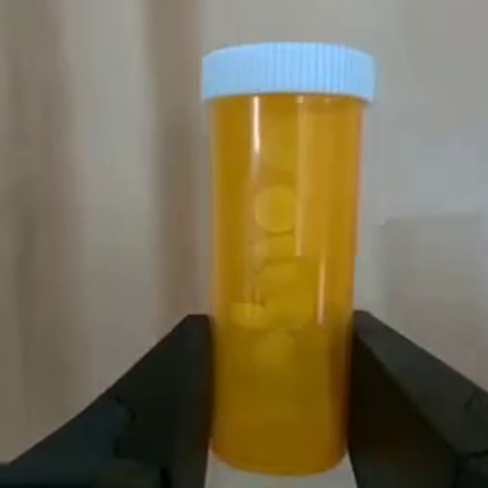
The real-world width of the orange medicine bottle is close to 2.1 cm.
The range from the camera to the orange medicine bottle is 8.9 cm.
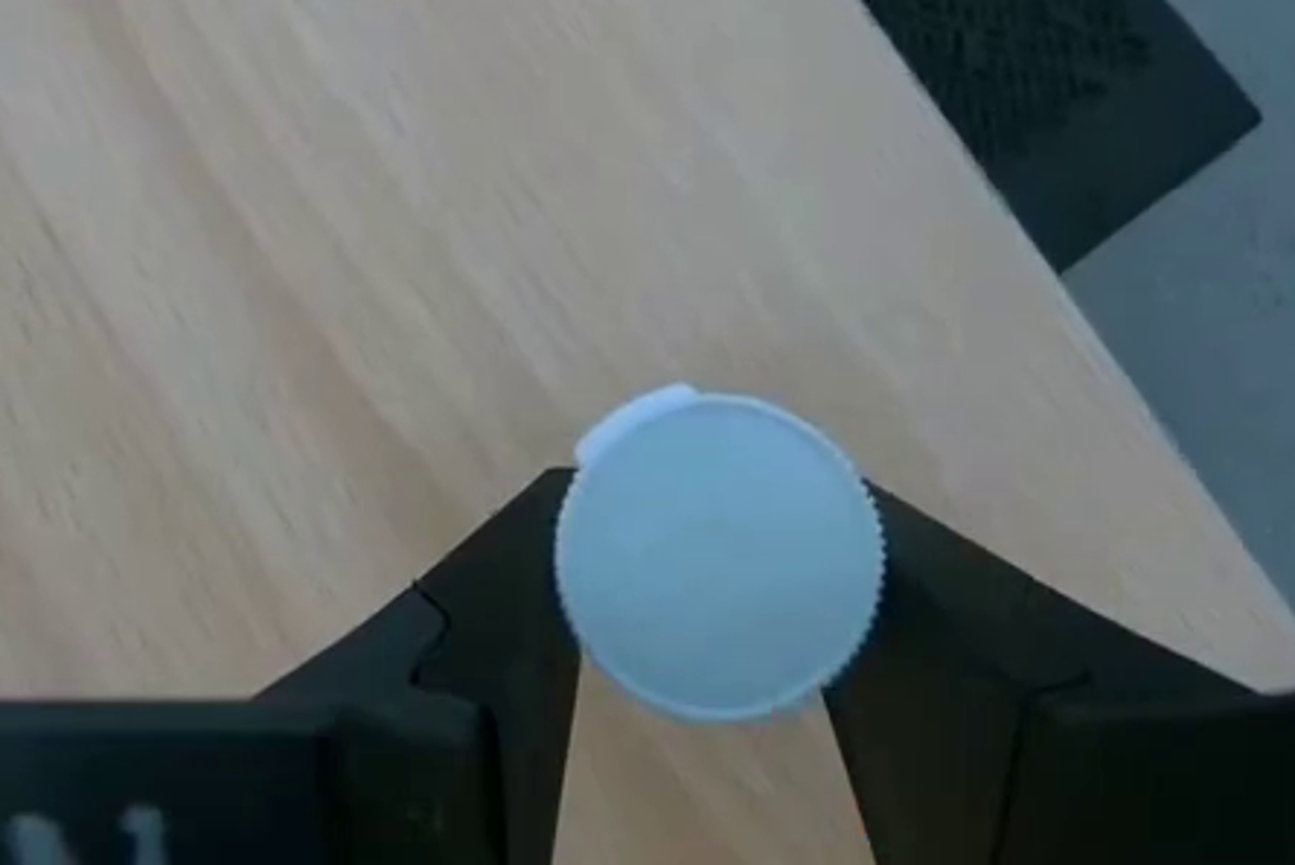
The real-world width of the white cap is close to 2.7 cm.
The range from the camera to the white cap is 7.6 cm.
